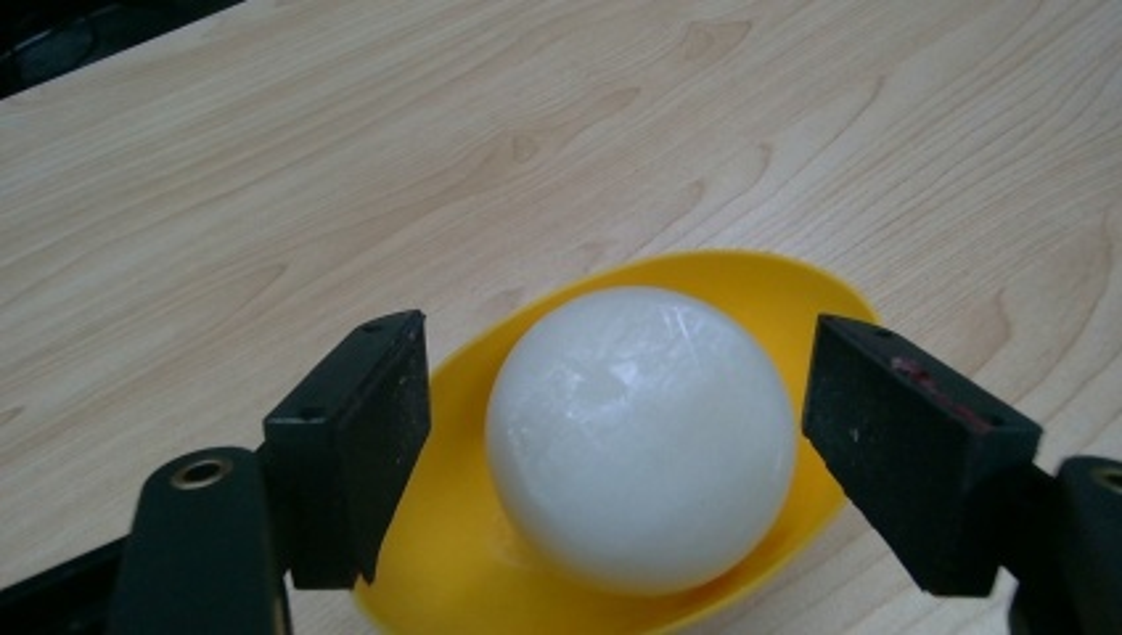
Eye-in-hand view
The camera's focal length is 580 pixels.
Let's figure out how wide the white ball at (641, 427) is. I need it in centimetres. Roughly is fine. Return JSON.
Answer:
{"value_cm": 6}
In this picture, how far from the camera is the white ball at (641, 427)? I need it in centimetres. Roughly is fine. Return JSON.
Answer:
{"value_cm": 11}
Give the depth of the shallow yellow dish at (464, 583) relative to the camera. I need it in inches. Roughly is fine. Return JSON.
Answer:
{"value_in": 5}
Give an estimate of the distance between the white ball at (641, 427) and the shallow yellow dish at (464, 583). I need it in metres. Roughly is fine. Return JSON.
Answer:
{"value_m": 0.06}
